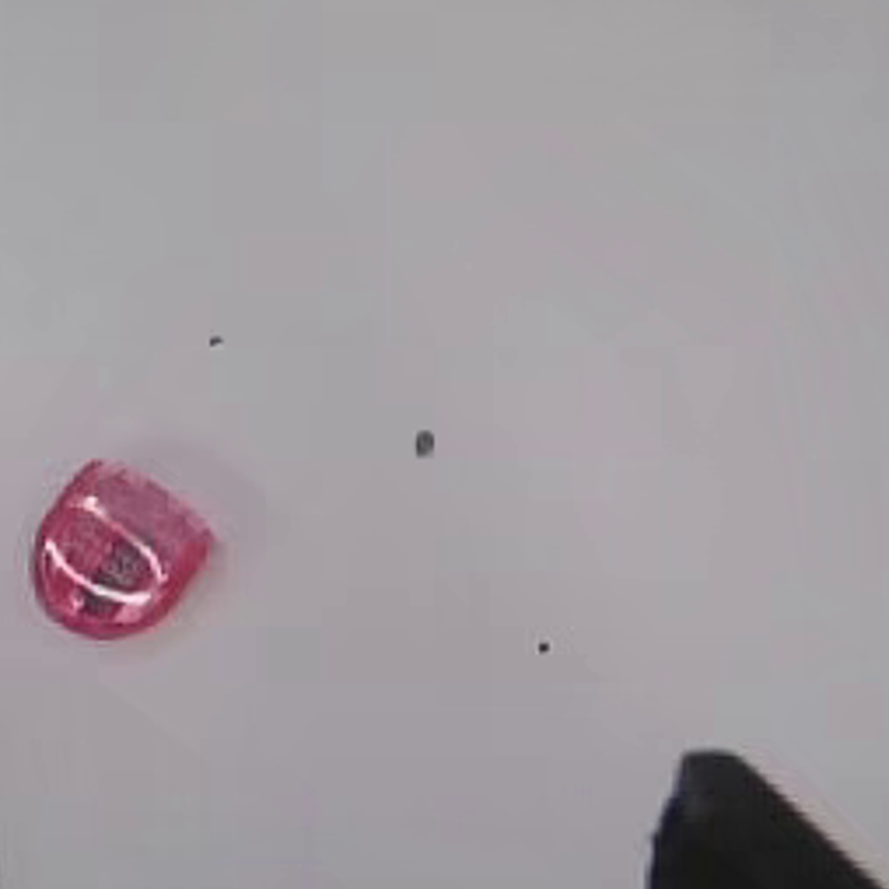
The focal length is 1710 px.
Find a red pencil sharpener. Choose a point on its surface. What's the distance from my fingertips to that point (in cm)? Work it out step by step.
Where the fingertips would meet: pixel (313, 808), depth ≈ 12.1 cm
Red pencil sharpener: pixel (124, 547), depth ≈ 40.5 cm
Ahead = object depth - fingertip depth = 40.5 - 12.1 = 28.4 cm
Right of the fingertips ≈ -4.7 cm
Down from the fingertips ≈ -0.2 cm
Distance = √(ahead² + right² + down²) = √(28.4² + (-4.7)² + (-0.2)²) = 28.8 cm
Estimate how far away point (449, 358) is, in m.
0.431
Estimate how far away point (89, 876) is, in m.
0.411
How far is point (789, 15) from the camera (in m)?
0.444
